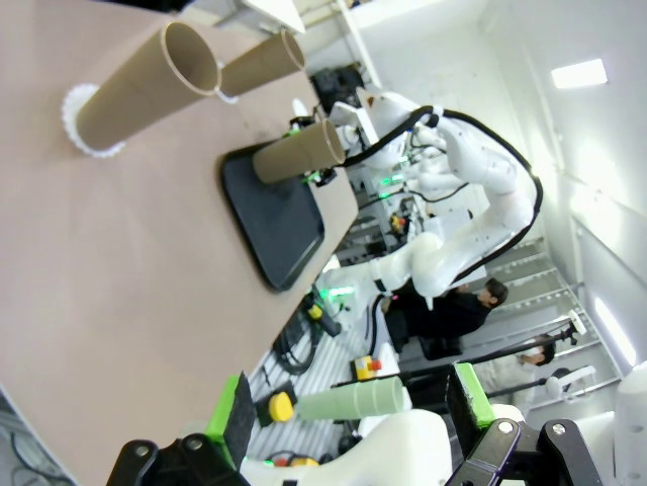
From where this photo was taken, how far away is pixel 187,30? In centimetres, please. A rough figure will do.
31 cm

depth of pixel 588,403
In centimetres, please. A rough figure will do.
241 cm

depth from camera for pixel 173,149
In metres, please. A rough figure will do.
0.48 m

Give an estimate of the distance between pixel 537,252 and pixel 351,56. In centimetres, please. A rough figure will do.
383 cm

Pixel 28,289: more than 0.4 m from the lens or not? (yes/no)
no

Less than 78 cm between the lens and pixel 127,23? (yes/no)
yes

